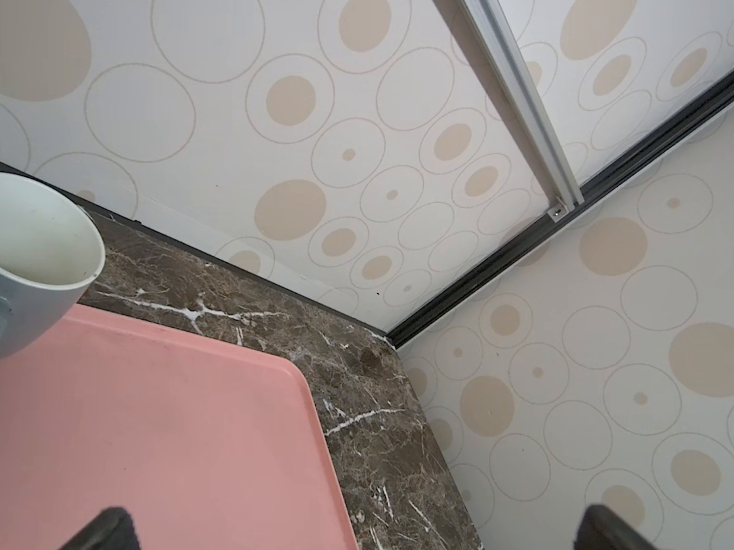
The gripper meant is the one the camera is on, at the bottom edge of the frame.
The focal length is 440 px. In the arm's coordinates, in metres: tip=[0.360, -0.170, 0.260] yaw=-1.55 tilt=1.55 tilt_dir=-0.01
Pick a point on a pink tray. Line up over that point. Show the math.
Pink tray: at (103, 469)
Going straight down, the gripper lands: below the image
Gap right in the image ≈ 0.011 m
Gap up in the image ≈ 0.160 m
Image right, in the arm's axes = (cos(yaw), sin(yaw)) = (cos(-1.55), sin(-1.55)) = (0.021, -1.000)
Image up, in the arm's axes = (-sin(yaw), cos(yaw)) = (1.000, 0.021)
Move = gap right × image right + gap up × image up = 0.011 × (0.021, -1.000) + 0.160 × (1.000, 0.021) = (0.160, -0.008) m
New position = tip + move = (0.360, -0.170) + (0.160, -0.008) = (0.520, -0.178) m
Length of the move = √(0.160² + (-0.008)²) = 0.160 m
Lined up before moving (within 0.02 m)? 0.160 ≥ 0.02, so no
